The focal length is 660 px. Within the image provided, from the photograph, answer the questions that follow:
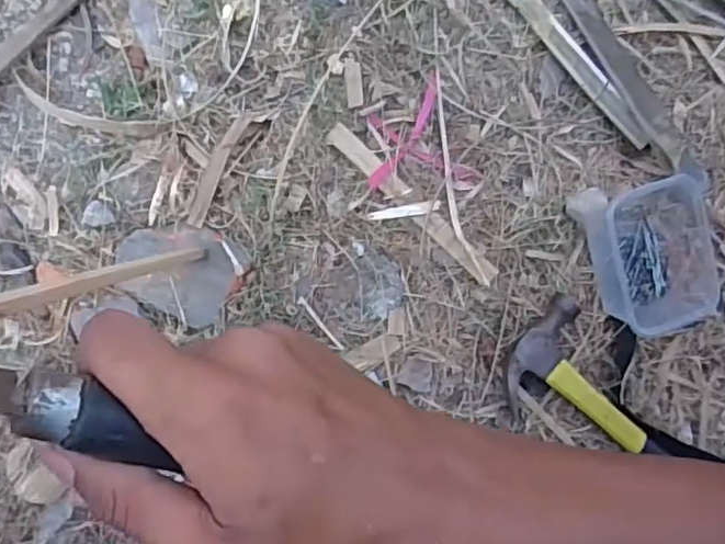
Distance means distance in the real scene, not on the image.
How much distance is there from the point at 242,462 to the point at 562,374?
37.8 cm

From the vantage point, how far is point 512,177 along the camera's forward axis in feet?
1.711

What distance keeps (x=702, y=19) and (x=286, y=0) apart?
328 millimetres

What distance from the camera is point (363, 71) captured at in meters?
0.522

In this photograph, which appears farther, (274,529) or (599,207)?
(599,207)

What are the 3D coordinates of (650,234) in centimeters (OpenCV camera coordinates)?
(22.7, -3.0, 52.3)

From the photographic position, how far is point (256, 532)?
0.627ft

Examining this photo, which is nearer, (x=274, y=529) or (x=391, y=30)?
(x=274, y=529)

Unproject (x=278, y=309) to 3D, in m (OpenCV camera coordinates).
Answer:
(-0.065, 0.029, 0.511)

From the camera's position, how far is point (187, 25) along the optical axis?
52.4 cm

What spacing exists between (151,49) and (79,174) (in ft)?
0.374

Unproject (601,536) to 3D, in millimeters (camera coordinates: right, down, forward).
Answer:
(81, 90, 225)

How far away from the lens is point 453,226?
0.514 m

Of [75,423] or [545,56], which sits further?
[545,56]

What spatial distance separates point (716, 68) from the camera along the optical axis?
52.7 centimetres

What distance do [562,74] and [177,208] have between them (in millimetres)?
320

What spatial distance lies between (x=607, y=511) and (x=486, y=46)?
396mm

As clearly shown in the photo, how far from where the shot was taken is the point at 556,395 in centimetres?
52.8

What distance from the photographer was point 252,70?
523 mm

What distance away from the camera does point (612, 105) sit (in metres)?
0.518

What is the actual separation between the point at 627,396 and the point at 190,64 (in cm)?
43.8
